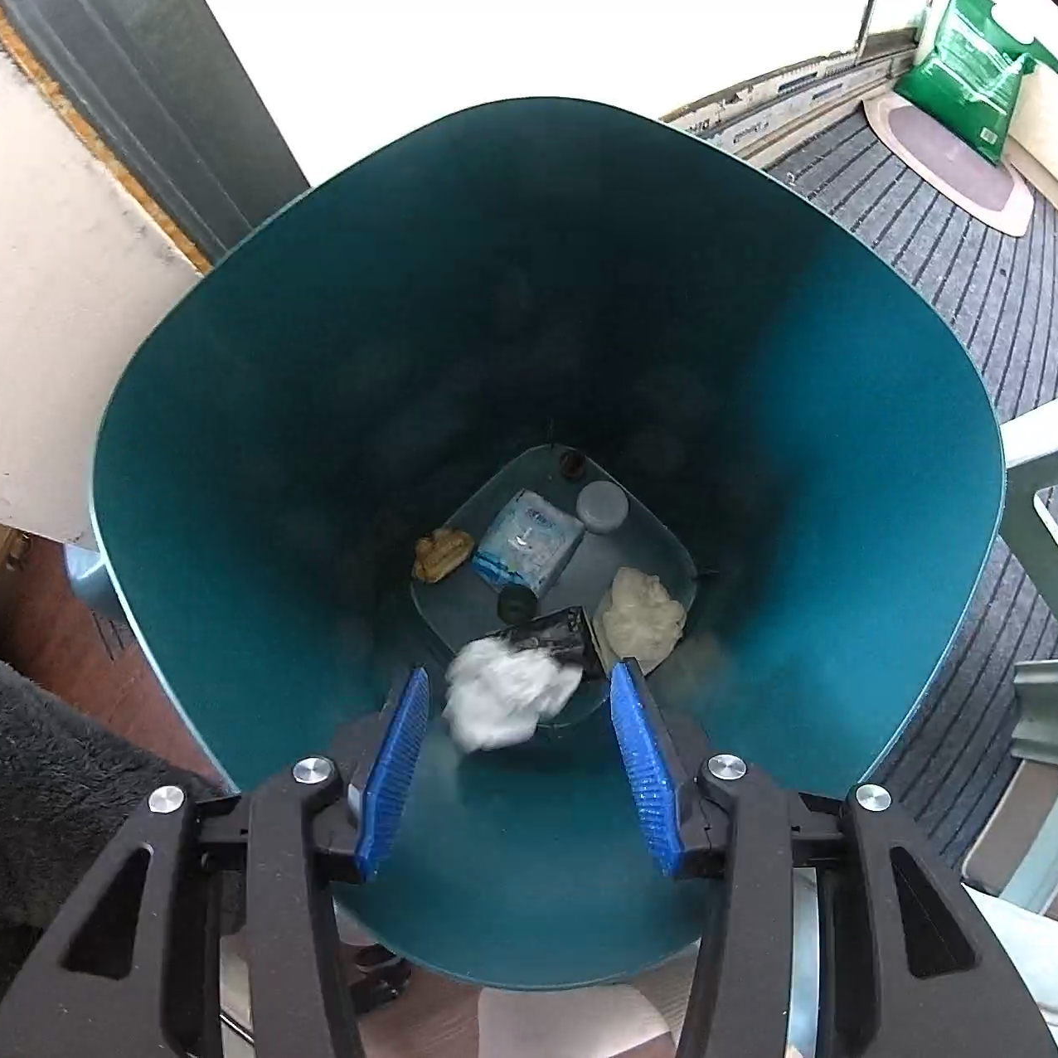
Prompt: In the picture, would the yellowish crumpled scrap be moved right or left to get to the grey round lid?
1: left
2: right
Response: 2

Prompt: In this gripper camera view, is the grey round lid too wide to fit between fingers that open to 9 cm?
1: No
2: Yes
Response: 1

